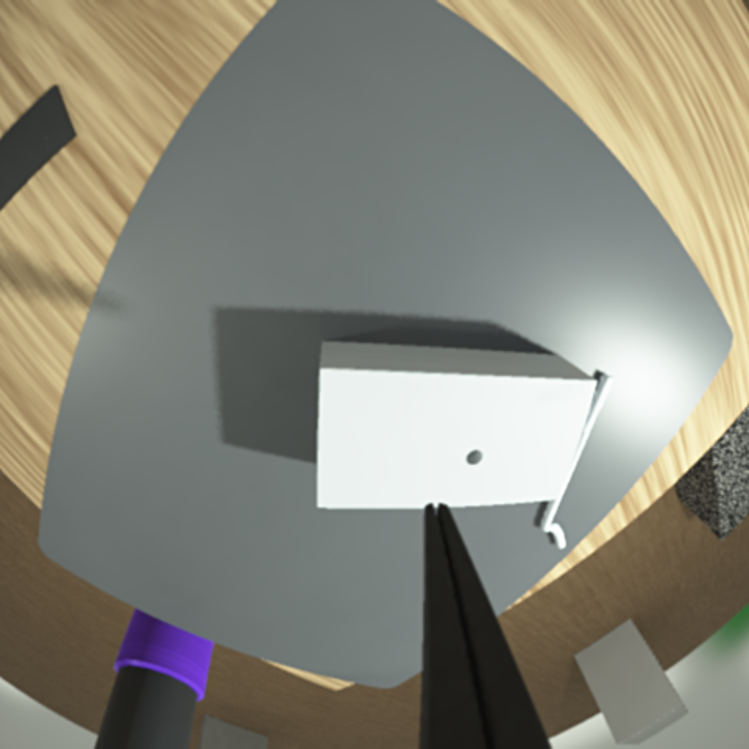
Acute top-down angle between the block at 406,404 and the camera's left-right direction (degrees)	5
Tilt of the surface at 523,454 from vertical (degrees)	90
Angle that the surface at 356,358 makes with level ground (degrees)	90
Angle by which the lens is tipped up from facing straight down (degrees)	22
